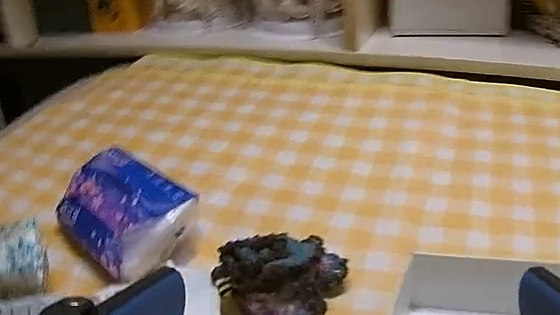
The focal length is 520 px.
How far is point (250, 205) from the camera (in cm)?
45.6
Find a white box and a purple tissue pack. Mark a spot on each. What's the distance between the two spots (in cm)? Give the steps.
White box: pixel (428, 4), depth ≈ 71.3 cm
Purple tissue pack: pixel (122, 211), depth ≈ 37.1 cm
Gap in the image plane ≈ 37.8 cm
Depth gap = 71.3 − 37.1 = 34.2 cm
Straight-line distance = √(gap in the image plane² + depth gap²) = √(37.8² + 34.2²) = 51.0 cm
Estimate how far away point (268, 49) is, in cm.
71.7
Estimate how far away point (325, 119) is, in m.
0.57
